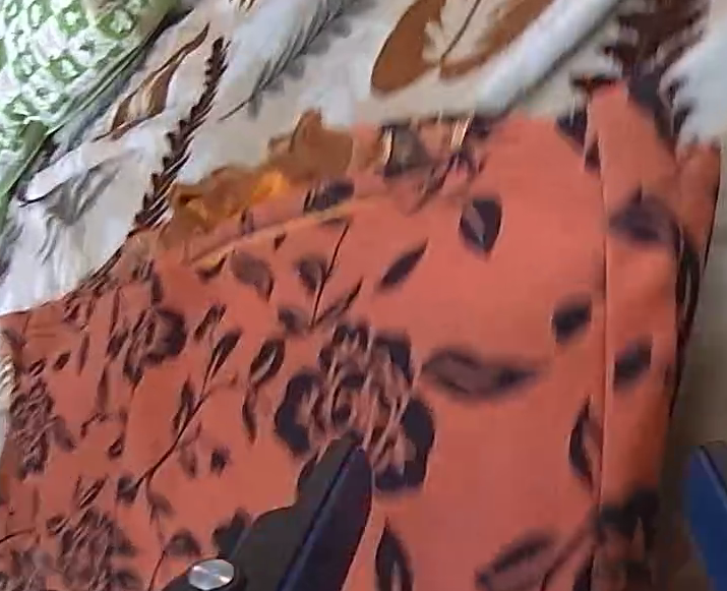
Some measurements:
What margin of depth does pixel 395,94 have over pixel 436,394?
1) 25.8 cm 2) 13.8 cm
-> 2
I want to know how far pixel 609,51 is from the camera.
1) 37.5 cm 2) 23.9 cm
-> 2
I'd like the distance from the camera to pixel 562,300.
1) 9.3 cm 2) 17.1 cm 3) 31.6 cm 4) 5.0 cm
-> 2
